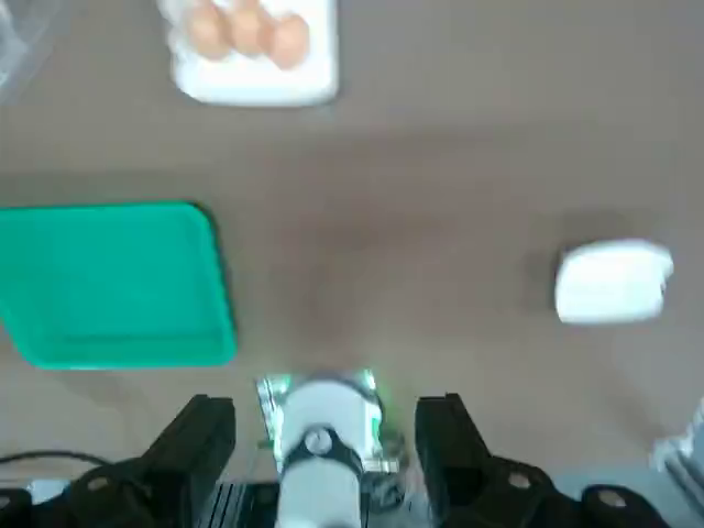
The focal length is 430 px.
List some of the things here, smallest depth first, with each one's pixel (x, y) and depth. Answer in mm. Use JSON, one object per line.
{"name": "brown egg", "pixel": [206, 24], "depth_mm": 435}
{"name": "brown egg", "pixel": [251, 25], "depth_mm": 437}
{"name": "brown egg", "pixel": [288, 47], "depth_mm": 443}
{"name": "white plastic container", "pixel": [235, 79], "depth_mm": 472}
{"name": "green plastic tray", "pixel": [113, 286], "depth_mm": 619}

